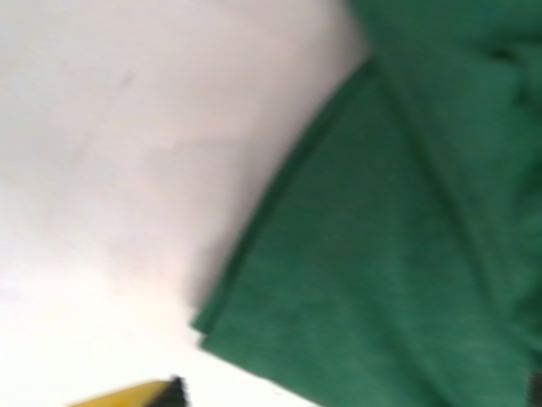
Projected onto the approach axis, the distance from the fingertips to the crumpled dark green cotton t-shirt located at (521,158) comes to 8.9cm.
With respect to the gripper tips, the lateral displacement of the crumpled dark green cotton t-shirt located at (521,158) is 5.3cm to the right.
